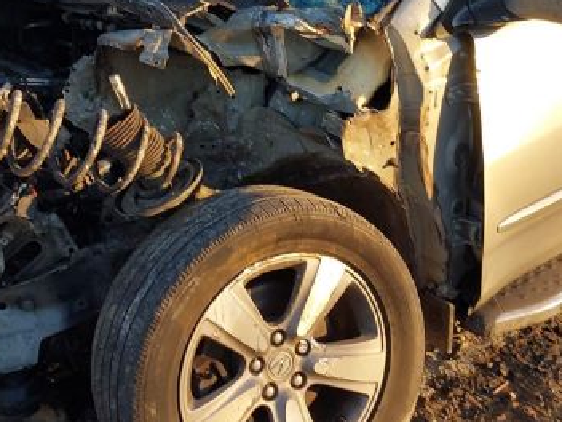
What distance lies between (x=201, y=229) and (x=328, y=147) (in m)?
0.42

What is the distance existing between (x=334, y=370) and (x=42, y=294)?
750 mm

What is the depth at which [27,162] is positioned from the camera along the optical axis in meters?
2.65

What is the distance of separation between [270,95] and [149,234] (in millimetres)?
481

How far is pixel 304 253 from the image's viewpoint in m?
2.68

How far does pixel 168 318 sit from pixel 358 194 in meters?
0.72

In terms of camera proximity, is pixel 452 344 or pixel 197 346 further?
pixel 452 344

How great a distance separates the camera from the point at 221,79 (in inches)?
110

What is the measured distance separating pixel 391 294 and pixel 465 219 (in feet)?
1.04

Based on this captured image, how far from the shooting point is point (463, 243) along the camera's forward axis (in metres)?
3.02

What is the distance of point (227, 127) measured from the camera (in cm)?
295

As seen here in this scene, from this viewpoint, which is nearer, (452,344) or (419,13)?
(419,13)

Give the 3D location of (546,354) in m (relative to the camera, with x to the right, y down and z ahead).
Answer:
(0.87, 0.47, 3.54)

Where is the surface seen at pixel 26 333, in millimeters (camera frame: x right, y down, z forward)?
(-610, 290, 2685)

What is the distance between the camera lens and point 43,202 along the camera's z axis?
2781mm

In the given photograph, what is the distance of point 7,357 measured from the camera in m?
2.68

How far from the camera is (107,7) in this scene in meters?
2.99

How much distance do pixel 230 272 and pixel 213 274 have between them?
52 millimetres

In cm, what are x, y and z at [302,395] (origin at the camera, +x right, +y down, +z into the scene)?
(6, 47, 280)

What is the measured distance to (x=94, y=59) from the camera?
2890 millimetres

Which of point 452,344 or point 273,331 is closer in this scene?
point 273,331
